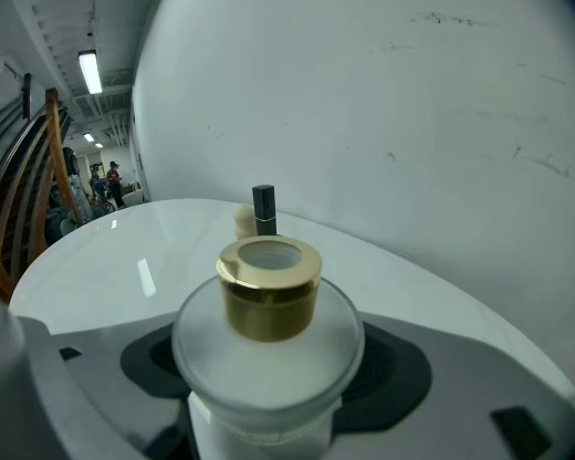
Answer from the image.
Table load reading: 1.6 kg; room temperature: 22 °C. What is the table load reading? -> The table load reading is 1.6 kg.
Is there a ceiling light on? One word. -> Yes
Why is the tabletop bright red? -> It's white, not red.
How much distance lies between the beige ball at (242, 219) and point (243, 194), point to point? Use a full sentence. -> From the beige ball at (242, 219) to point (243, 194) it is 22.5 cm.
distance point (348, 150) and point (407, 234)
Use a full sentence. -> The 3D distance between point (348, 150) and point (407, 234) comes to 14.7 cm.
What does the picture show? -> A wide-angle view of a glossy white table against a scuffed white wall, with a gold-collared white object up close, a small black upright item and a pale round object behind it, and people in the background.
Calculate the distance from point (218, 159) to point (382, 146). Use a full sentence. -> Between point (218, 159) and point (382, 146), the distance is 44.9 cm.
